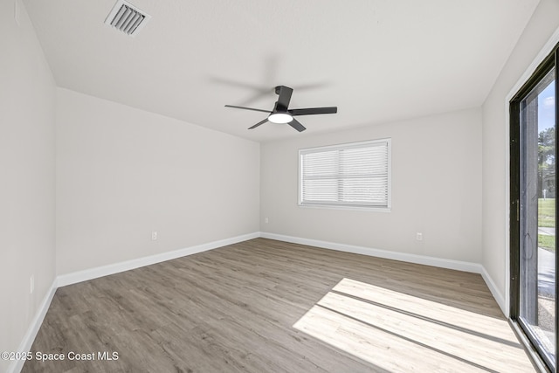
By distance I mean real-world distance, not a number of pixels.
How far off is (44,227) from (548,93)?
4.35m

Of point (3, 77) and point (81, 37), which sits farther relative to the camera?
point (81, 37)

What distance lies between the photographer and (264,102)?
128 inches

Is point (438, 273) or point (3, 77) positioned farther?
point (438, 273)

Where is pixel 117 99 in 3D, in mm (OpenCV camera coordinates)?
(-2269, -1223, 3227)

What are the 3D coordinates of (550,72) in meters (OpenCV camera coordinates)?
(1.82, -0.76, 1.54)

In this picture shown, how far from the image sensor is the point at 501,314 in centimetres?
224

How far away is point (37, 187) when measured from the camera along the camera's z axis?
2.04 metres

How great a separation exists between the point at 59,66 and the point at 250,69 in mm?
1963

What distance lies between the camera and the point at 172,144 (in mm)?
4066

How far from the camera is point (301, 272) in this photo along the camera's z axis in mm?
3389

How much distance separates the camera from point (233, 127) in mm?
4586

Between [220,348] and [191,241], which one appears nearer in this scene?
[220,348]

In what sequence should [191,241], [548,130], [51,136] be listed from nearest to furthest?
[548,130], [51,136], [191,241]

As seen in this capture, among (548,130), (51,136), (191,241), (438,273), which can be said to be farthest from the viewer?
(191,241)

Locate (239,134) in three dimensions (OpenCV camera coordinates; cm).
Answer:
(-87, -115, 507)

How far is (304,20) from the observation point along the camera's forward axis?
169 centimetres

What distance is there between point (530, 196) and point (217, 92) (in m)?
3.29

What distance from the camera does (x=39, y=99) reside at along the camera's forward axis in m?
2.13

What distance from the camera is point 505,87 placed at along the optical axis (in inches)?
90.3

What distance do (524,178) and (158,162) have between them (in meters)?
4.58

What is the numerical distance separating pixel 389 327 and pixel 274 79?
269 centimetres

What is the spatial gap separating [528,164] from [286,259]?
128 inches
